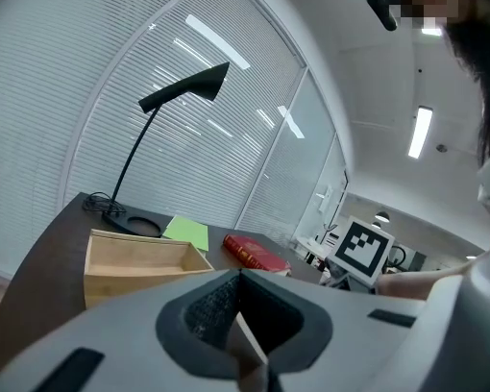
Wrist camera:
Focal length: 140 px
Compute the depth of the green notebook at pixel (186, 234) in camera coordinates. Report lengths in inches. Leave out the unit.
19.2
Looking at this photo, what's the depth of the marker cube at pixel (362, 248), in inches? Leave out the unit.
5.5
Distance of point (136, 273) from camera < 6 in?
no
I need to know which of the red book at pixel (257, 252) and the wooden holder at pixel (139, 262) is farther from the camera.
red book
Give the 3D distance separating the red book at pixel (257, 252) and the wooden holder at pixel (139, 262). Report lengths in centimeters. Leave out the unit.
43.7
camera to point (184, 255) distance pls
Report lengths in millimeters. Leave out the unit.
339
